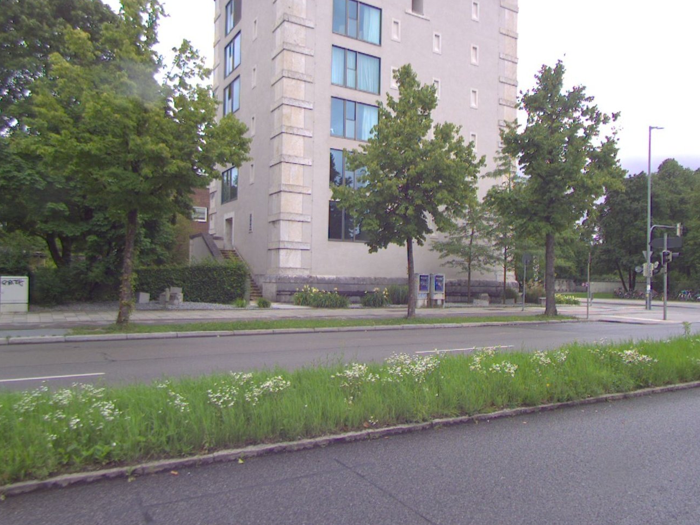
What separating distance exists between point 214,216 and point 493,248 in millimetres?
19551

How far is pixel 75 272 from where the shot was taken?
19.4 m

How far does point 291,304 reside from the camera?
23.1 m

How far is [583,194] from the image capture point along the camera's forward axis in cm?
2302

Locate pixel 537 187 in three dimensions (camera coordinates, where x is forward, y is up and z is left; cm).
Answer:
(2379, 315, -825)

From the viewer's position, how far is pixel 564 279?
7531 centimetres

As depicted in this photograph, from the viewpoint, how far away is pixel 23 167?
1775cm

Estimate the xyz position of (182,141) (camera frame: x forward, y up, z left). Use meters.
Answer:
(13.53, 2.95, 4.26)

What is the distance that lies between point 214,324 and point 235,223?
19.5 metres

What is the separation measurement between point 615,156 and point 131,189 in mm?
20419

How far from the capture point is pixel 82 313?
17.0m

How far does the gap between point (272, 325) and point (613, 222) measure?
54.7 meters

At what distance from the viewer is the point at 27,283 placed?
19484 millimetres

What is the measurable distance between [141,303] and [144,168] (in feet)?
30.5

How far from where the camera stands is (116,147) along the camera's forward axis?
14.6m

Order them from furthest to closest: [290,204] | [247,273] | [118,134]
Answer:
[247,273] → [290,204] → [118,134]

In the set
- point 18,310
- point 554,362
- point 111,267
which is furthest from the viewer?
point 111,267

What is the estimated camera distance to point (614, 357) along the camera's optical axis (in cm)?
750

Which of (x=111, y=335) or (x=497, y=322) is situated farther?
(x=497, y=322)

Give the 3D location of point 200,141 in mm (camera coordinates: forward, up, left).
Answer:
(13481, 2947, 3790)

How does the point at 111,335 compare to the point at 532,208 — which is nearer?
the point at 111,335

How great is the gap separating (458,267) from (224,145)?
59.9ft

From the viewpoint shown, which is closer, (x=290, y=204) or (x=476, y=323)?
(x=476, y=323)
